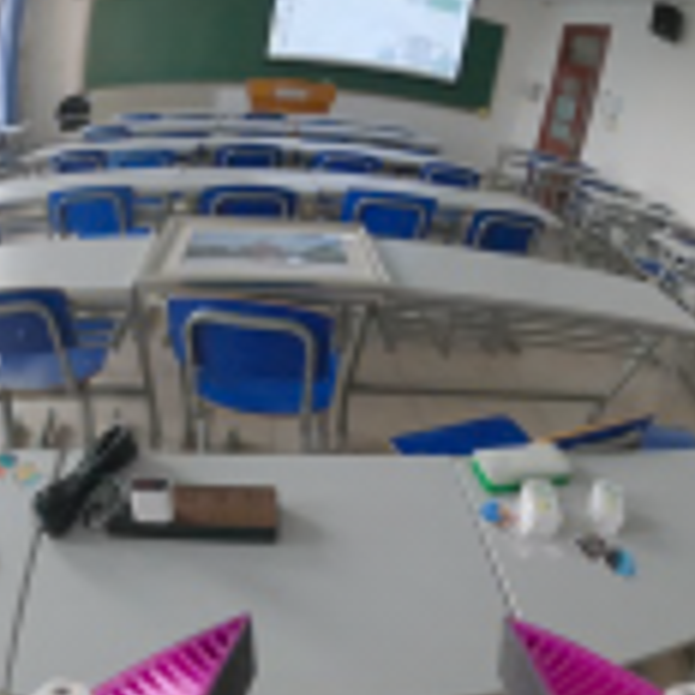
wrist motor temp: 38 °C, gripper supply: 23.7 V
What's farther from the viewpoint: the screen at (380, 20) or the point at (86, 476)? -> The screen.
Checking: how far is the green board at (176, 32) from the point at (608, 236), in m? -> Approx. 5.7 m.
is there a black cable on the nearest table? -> yes, on the left side
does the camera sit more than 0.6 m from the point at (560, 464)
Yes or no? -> Yes.
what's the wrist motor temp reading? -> 38 °C
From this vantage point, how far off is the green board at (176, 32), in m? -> Approx. 5.6 m.
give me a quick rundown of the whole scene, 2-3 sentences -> It's a classroom seen from a table near the back, with rows of long pale tables and blue chairs facing a green board and a lit projection screen. On the nearest table there's a brown and black block-like item with a coiled black cable on the left, and a few small white and blue items on the right. Pink gripper fingers show at the bottom edge.
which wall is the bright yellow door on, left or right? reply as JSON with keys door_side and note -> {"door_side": "right", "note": "the door is reddish brown, not bright yellow"}
